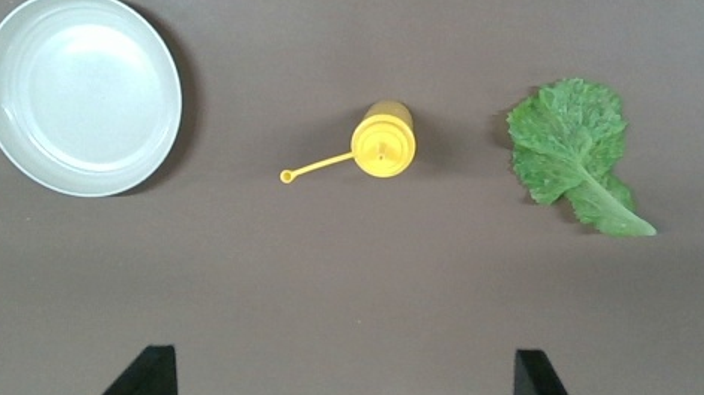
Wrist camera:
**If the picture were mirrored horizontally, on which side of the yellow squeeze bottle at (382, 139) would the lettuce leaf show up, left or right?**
left

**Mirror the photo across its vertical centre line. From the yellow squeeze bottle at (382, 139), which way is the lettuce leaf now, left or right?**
left

